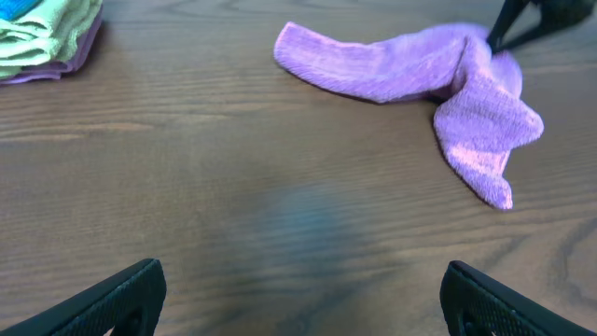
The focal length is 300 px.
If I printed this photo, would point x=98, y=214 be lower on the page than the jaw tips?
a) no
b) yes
a)
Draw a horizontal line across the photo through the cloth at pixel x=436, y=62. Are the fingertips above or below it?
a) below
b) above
a)
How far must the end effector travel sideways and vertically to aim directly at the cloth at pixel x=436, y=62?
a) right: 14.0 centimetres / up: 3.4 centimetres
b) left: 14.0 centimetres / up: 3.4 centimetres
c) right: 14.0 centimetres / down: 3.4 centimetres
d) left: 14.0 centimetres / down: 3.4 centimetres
a)
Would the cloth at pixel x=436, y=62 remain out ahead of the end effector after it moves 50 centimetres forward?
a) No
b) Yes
a)
